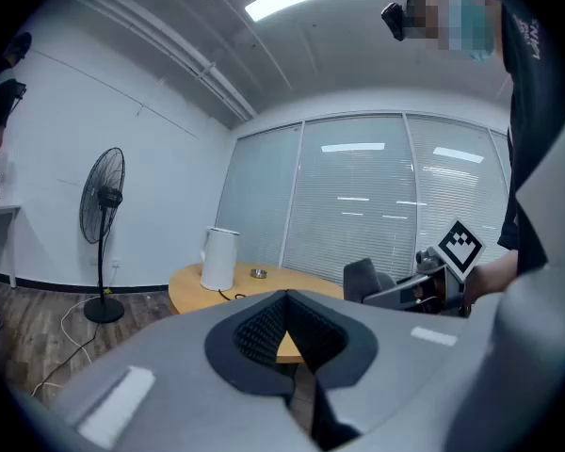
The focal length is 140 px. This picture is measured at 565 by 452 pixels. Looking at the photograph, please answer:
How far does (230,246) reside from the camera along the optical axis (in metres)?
0.574

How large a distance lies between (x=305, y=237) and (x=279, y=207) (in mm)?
423

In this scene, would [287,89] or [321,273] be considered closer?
[321,273]

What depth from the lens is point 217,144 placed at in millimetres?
1970

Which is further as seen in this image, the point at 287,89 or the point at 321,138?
the point at 287,89

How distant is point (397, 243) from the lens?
897 millimetres

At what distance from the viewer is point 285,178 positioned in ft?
4.798

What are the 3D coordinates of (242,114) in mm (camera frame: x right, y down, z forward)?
(-644, -1741, 1836)

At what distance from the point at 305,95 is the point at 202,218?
2.283 metres

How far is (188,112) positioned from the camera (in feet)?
4.779

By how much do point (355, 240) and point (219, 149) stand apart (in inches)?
90.67

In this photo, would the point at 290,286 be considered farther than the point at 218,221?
No

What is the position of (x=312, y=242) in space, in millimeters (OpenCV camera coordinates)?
(259, 146, 1222)

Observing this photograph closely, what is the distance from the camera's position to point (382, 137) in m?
1.037

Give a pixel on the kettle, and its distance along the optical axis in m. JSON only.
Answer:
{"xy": [217, 259], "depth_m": 0.550}

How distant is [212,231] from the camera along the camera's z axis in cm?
56.4

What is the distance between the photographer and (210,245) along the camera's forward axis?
0.558 meters

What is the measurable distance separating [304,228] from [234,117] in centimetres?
245.0
